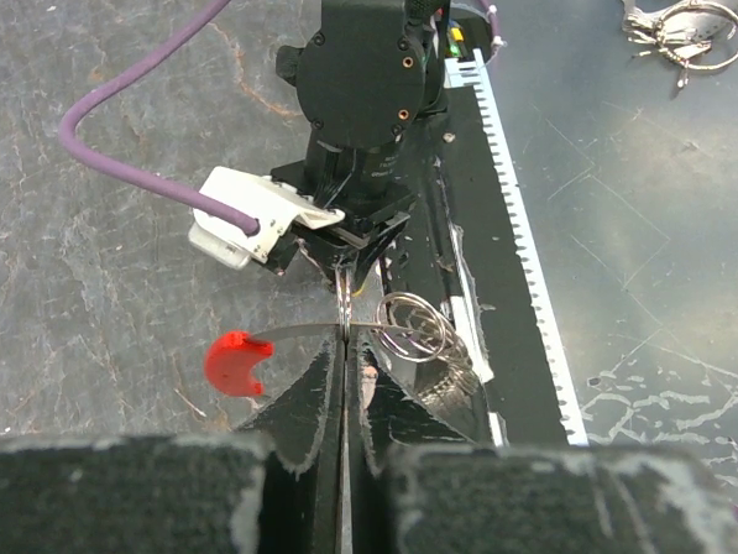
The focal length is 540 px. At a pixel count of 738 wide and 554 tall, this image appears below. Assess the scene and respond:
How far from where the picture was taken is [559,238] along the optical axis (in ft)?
1.506

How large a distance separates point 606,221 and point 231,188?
33.4 cm

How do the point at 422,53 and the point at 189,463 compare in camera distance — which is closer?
the point at 189,463

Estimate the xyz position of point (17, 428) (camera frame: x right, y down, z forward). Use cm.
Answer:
(-26.7, 11.5, 39.7)

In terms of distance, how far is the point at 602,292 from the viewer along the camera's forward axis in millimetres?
438

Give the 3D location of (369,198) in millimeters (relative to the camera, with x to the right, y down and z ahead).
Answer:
(0, -48, 329)

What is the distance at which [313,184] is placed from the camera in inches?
12.71

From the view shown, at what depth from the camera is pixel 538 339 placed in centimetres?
42.1

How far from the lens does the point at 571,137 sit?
0.502m

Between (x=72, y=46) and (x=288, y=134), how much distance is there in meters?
0.271

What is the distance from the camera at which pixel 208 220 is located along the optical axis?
0.886ft

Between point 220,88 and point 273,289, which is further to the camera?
point 220,88

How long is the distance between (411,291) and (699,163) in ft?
0.961

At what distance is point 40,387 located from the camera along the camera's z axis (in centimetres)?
40.9

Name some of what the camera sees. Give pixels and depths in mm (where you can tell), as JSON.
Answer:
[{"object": "keyring", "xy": [424, 329]}, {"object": "red sleeve", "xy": [235, 361], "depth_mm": 178}]

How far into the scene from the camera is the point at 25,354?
420mm

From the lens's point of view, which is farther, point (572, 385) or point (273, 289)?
point (273, 289)

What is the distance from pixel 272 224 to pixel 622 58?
45.2cm
